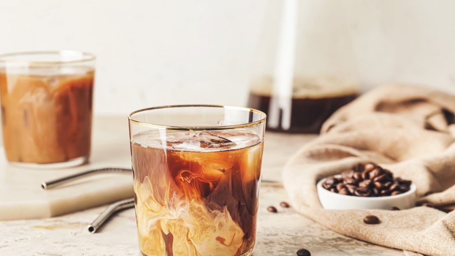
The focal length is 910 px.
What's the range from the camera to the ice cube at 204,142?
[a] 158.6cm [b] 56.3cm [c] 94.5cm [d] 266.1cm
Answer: b
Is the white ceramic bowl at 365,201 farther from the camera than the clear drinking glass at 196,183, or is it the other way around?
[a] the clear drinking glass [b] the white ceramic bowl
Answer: b
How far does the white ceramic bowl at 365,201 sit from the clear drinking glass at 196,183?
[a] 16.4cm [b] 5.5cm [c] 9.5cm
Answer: a
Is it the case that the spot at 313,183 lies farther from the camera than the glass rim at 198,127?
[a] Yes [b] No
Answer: a
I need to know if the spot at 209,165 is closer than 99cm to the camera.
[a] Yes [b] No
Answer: a
